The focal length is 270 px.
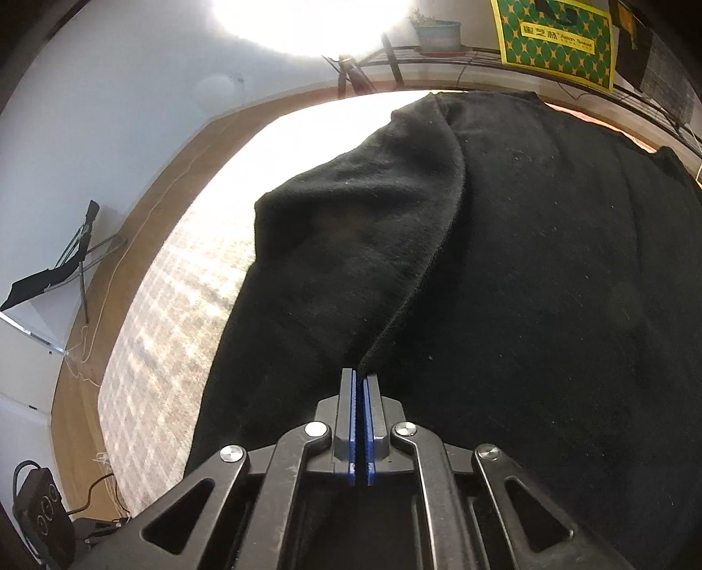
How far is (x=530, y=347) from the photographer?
0.12 metres

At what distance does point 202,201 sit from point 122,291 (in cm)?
132.4

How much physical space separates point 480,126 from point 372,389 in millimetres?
249

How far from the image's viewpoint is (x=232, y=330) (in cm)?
18.8

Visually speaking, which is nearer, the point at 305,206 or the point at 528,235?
the point at 528,235

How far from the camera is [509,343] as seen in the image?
0.398 ft

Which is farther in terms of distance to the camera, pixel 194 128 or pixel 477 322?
pixel 194 128

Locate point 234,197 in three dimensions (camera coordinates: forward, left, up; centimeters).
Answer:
(31.0, 15.3, 14.1)

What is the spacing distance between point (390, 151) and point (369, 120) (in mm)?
127

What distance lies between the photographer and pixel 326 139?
0.966 ft

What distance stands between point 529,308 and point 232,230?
282 mm

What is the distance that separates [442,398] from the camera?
4.93 inches

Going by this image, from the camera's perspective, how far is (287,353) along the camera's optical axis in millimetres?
163

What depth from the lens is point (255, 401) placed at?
0.16 meters

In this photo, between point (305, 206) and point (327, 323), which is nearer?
point (327, 323)

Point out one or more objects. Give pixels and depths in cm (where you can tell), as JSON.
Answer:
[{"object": "black garment", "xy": [526, 262], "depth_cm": 13.2}, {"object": "plant pot", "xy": [438, 34]}, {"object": "folding stand", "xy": [79, 250]}, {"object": "checked blanket", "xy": [175, 316], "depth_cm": 24.8}]

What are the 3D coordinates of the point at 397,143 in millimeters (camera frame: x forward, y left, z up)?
(201, -38, 138)

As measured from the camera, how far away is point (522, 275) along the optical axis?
0.13 m
